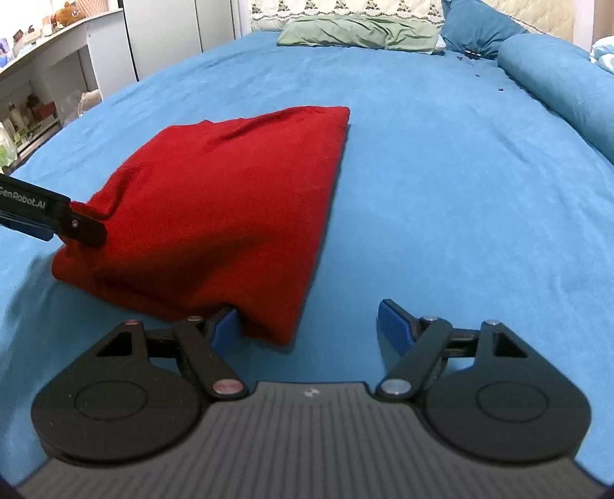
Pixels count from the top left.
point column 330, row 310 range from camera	16.4 centimeters
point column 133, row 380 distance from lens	5.5 centimeters
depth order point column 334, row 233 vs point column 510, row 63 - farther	point column 510, row 63
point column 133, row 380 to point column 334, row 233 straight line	17.2 centimeters
